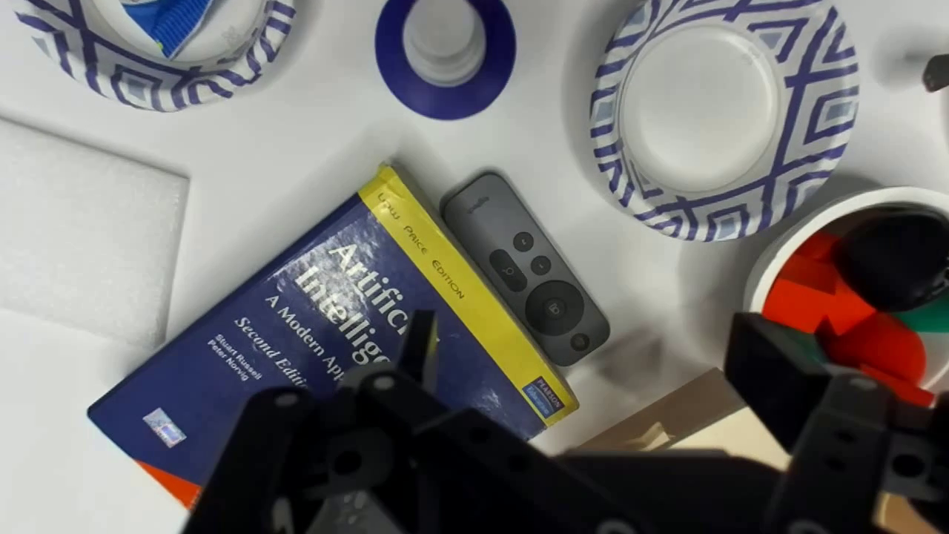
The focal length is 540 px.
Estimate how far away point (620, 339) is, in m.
0.377
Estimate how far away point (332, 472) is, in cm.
11.3
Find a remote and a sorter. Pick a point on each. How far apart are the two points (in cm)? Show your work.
Remote: at (526, 267), depth ~ 35.1 cm
Sorter: at (685, 404), depth ~ 36.2 cm
Difference in the image plane ~ 14.0 cm
Depth difference = 36.2 - 35.1 = 1.1 cm
Total distance = sqrt(difference in the image plane**2 + depth difference**2) = sqrt(14.0**2 + 1.1**2) = 14.0 cm
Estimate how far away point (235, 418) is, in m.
0.333
